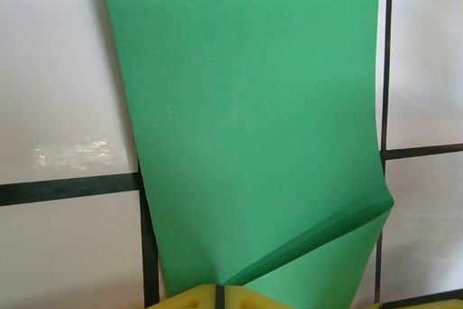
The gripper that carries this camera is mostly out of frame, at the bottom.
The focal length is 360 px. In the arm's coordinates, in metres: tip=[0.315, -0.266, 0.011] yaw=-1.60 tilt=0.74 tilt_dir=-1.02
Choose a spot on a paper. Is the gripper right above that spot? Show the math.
Paper: at (244, 117)
Going straight down, the gripper lands at: (213, 299)
Gap right in the image ~ 0.008 m
Gap up in the image ~ 0.049 m
Image right, in the arm's axes = (cos(yaw), sin(yaw)) = (cos(-1.60), sin(-1.60)) = (-0.029, -1.000)
Image up, in the arm's axes = (-sin(yaw), cos(yaw)) = (1.000, -0.029)
Move = gap right * image right + gap up * image up = 0.008 * (-0.029, -1.000) + 0.049 * (1.000, -0.029) = (0.049, -0.009) m
New position = tip + move = (0.315, -0.266) + (0.049, -0.009) = (0.364, -0.275) m
Distance to move = sqrt(0.049**2 + (-0.009)**2) = 0.050 m
Lined up (within 0.02 m)? 0.050 >= 0.02, so no
